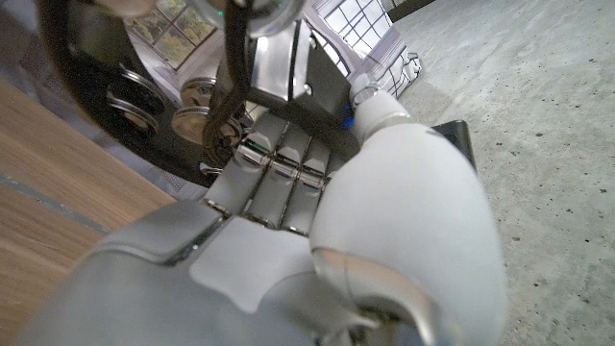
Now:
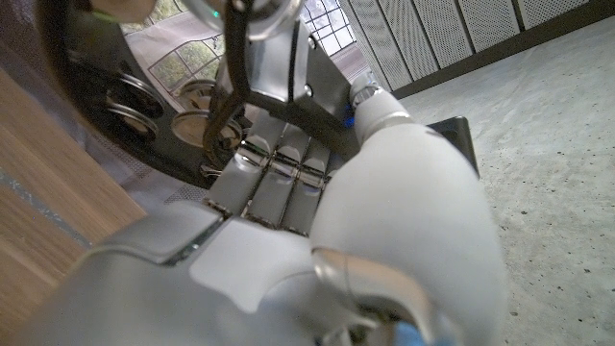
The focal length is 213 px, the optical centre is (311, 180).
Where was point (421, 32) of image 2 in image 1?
out of view
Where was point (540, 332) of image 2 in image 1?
[542, 254]
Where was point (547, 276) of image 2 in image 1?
[556, 200]
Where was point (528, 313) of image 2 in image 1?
[531, 238]
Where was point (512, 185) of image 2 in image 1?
[529, 104]
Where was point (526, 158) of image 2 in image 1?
[549, 71]
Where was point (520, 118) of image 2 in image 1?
[547, 22]
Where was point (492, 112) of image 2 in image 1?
[513, 19]
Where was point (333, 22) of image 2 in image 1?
out of view
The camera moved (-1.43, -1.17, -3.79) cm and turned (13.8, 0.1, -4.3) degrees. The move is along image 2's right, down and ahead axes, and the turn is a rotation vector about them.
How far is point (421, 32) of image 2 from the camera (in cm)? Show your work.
Match in image 1: out of view, so can't triangulate
Estimated depth ≈ 128.5 cm
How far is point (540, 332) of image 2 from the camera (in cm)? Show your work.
Match in image 1: (542, 254)
Lens distortion: small, but non-square pixels can throw off triangulation
Estimated depth ≈ 28.8 cm
